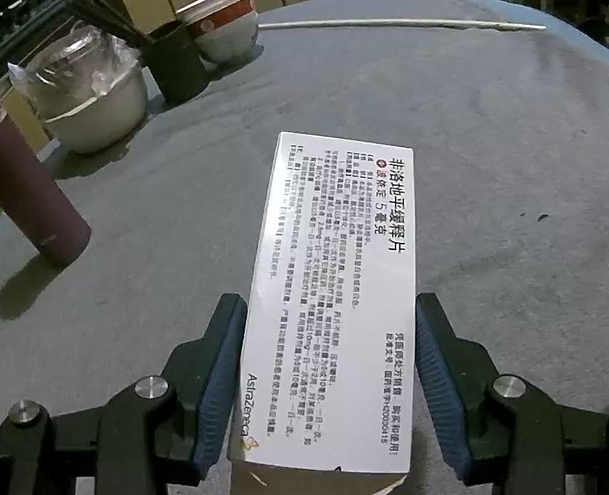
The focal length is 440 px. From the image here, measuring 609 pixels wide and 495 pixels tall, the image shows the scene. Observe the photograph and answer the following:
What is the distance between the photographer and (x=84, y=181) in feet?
1.703

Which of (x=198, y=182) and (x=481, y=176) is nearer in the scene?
(x=481, y=176)

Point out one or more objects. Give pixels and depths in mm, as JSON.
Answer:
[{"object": "white medicine box", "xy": [333, 317], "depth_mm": 114}, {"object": "grey-covered table", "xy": [468, 132], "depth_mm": 372}, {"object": "purple flask", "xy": [6, 167], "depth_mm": 330}, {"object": "dark chopstick holder", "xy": [176, 60], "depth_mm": 544}, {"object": "covered metal bowl", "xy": [91, 103], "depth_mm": 483}]

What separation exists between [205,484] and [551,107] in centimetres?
42.8

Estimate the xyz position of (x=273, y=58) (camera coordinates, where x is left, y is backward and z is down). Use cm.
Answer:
(4.7, -59.0, -27.1)

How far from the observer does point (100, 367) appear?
12.48 inches

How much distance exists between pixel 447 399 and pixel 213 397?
0.049 meters

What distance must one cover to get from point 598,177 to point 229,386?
0.329 metres

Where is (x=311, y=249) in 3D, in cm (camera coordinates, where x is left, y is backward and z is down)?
(-0.2, -12.2, 0.1)

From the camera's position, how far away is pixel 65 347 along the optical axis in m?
0.340

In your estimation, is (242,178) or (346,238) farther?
(242,178)

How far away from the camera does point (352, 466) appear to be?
0.098 meters

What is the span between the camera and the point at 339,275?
4.69 inches

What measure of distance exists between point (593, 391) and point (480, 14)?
1.733 ft

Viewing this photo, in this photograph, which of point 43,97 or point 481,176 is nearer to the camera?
point 481,176

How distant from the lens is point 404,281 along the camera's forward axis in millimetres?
119

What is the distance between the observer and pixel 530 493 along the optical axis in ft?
0.176

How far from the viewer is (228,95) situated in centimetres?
54.6
